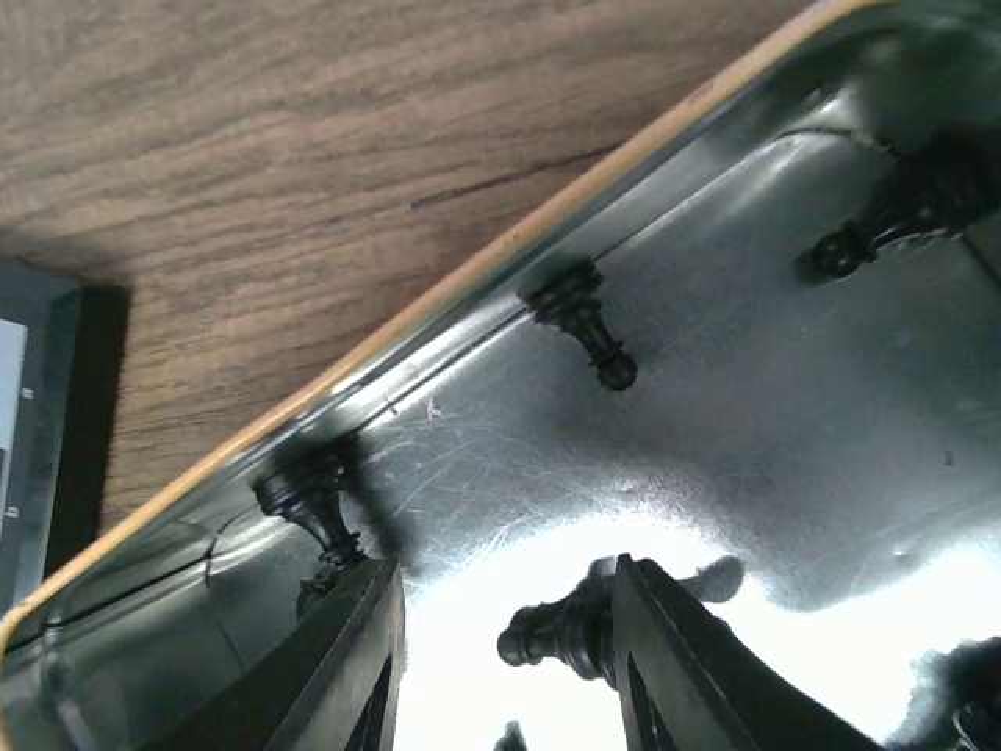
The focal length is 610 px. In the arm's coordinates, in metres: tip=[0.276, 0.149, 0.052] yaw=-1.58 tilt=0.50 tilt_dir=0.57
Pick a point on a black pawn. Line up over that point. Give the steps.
Black pawn: pixel (568, 305)
Going straight down, the gripper lands at: (554, 534)
Offset right in the picture ≈ 0.006 m
Offset up in the picture ≈ 0.046 m
Picture right, in the arm's axes = (cos(yaw), sin(yaw)) = (cos(-1.58), sin(-1.58)) = (-0.009, -1.000)
Picture up, in the arm's axes = (-sin(yaw), cos(yaw)) = (1.000, -0.009)
Move = offset right × picture right + offset up × picture up = 0.006 × (-0.009, -1.000) + 0.046 × (1.000, -0.009) = (0.046, -0.006) m
New position = tip + move = (0.276, 0.149) + (0.046, -0.006) = (0.322, 0.143) m
Length of the move = √(0.046² + (-0.006)²) = 0.046 m
Lined up to begin with (within 0.02 m)? 0.046 ≥ 0.02, so no
